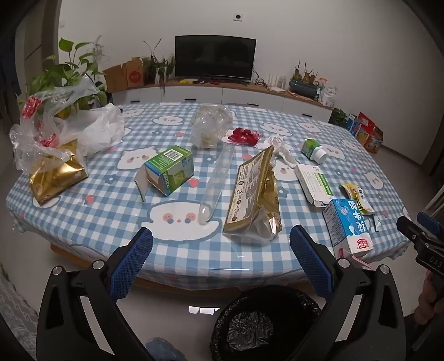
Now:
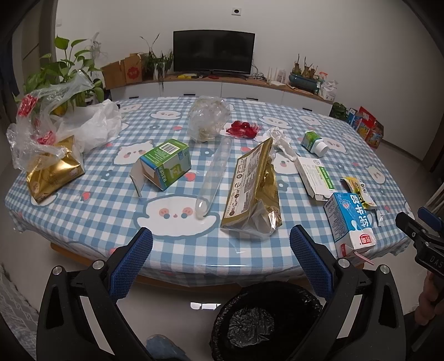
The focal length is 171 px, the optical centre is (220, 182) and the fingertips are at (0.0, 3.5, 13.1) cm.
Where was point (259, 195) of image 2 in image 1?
[260, 202]
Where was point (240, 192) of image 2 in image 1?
[241, 198]
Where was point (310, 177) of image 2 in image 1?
[309, 184]
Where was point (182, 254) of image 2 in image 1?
[185, 258]
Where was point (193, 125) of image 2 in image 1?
[196, 132]
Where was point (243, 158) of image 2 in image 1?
[245, 165]
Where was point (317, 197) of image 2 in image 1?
[315, 204]
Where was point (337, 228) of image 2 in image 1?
[335, 233]
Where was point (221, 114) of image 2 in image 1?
[224, 122]
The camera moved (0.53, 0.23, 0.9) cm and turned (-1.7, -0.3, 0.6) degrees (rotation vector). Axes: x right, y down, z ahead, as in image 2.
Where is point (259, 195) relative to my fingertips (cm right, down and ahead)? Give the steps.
Same point in image 1: (260, 202)
Lens distortion: small
With the camera's turn undone = (260, 202) rotated by (1.7, 0.3, -0.6) degrees = (261, 196)
Shift in x = 261 - 259 = 2 px, too small to triangulate
Depth by eye ≈ 26.1 cm
Right of the camera = (x - centre x) · depth / focal length = (259 - 220) · 26.1 / 171 = 6.0 cm
Down from the camera = (y - centre y) · depth / focal length = (195 - 182) · 26.1 / 171 = 2.0 cm
Offset = (right, down, depth) - fingertips = (6.0, 2.0, 26.1) - (0.0, 3.5, 13.1) = (6.0, -1.5, 13.0) cm
Would the fingertips close on that exact spot? no
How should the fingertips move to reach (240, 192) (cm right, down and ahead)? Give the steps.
Same point in image 1: (241, 198)
Lens distortion: small
With the camera's turn undone = (241, 198) rotated by (1.7, 0.3, -0.6) degrees = (242, 193)
Shift in x = 242 - 240 = 2 px, too small to triangulate
Depth by eye ≈ 25.8 cm
Right of the camera = (x - centre x) · depth / focal length = (240 - 220) · 25.8 / 171 = 3.0 cm
Down from the camera = (y - centre y) · depth / focal length = (192 - 182) · 25.8 / 171 = 1.5 cm
Offset = (right, down, depth) - fingertips = (3.0, 1.5, 25.8) - (0.0, 3.5, 13.1) = (3.0, -2.0, 12.7) cm
Would the fingertips close on that exact spot? no
